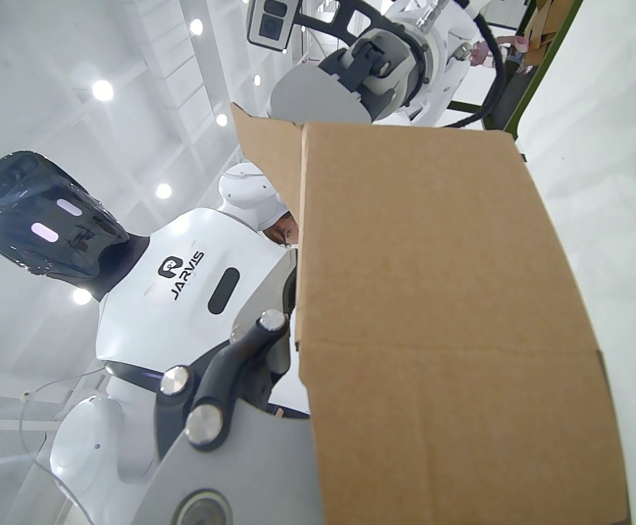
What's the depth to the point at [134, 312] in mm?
Around 329 millimetres.
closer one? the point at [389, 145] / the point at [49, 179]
The point at [389, 145].
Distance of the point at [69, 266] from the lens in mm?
Around 378 millimetres.
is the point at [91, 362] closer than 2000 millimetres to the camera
No.
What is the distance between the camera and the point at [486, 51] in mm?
Around 707 millimetres.
